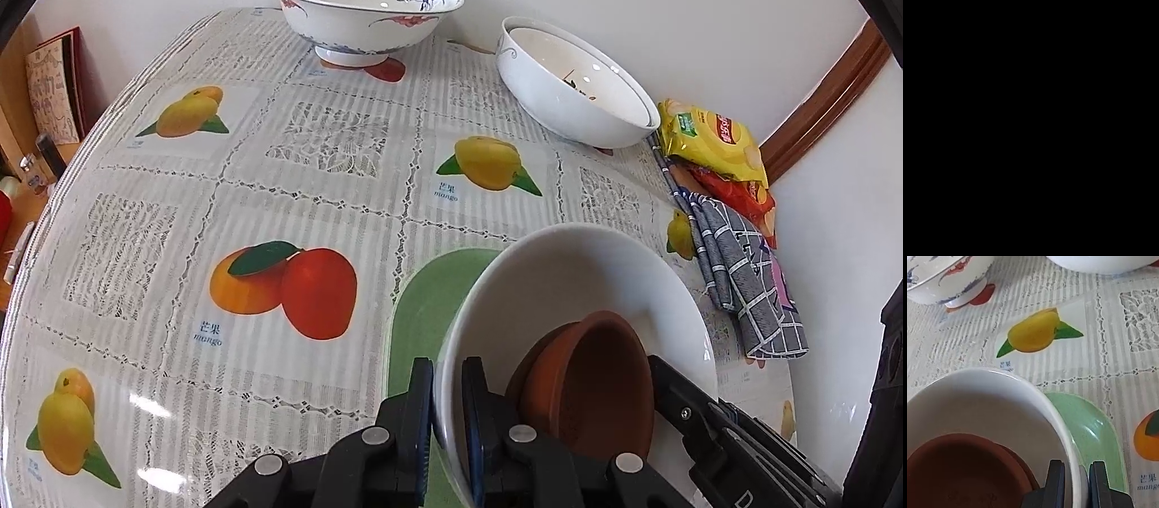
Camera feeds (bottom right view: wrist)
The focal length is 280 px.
From where the picture was taken, the spot at pixel (1145, 335) is about 236 mm away.
As for the spot at pixel (1051, 305) and the green plate located at (1102, 434), the farther away is the spot at pixel (1051, 305).
The white bowl located at (964, 402) sits 146 mm from the camera.
Seen from the camera, the spot at pixel (1025, 335) lies at a depth of 284 mm.
